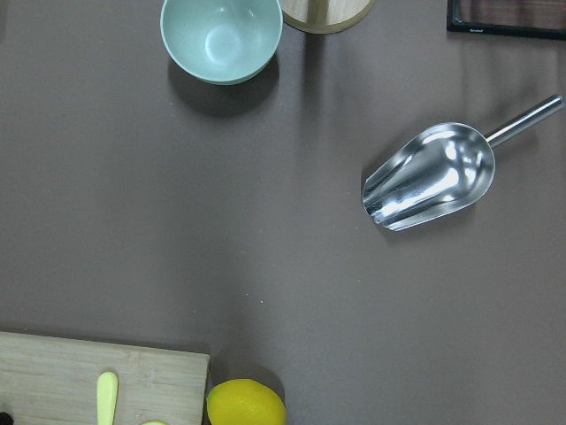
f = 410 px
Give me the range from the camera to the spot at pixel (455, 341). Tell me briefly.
Estimated at 48.1 centimetres.

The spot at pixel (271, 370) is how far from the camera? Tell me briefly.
It's about 47.7 centimetres away.

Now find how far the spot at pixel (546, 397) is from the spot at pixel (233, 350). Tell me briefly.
About 37.1 centimetres, straight-line.

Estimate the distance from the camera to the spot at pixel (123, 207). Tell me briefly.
That's 48.9 centimetres.

